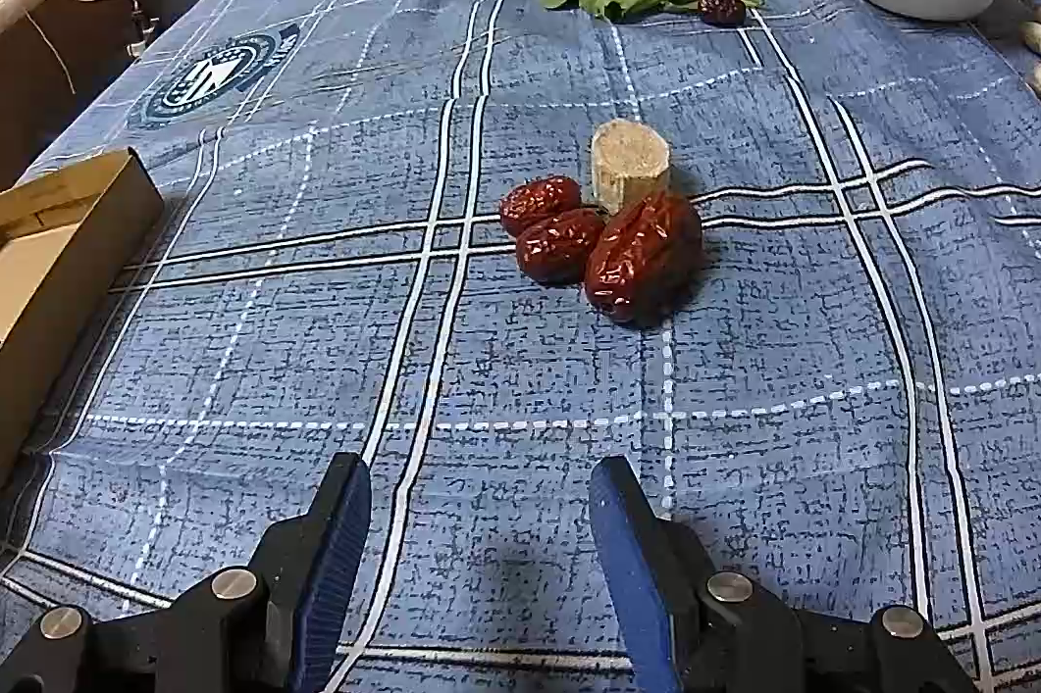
### How wide is the large red date @ (x=645, y=258), for grasping purposes? Use a full sentence.
The real width of the large red date @ (x=645, y=258) is roughly 0.030m.

### For this photo, is the shallow cardboard tray or the tan cut cylinder closer to the camera? Use a full sentence.
From the camera's viewpoint, the closer of the shallow cardboard tray and the tan cut cylinder is the tan cut cylinder.

